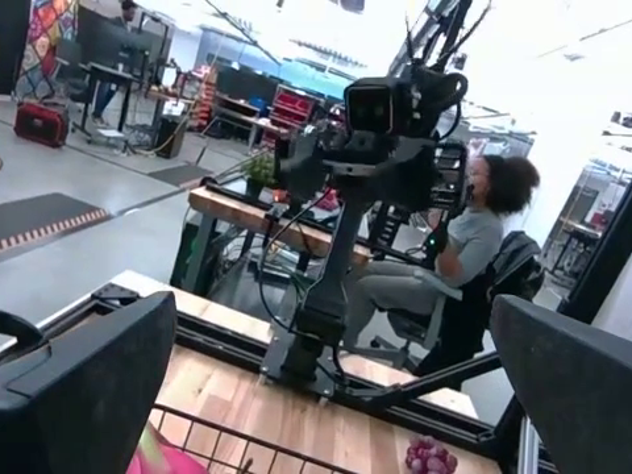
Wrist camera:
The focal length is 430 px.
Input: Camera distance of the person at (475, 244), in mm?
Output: Approximately 1710mm
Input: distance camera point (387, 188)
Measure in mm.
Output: Approximately 441mm
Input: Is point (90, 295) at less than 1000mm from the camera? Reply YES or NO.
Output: YES
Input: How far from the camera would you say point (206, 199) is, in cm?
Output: Approximately 169.2cm
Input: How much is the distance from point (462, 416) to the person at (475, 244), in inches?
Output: Approximately 42.0in
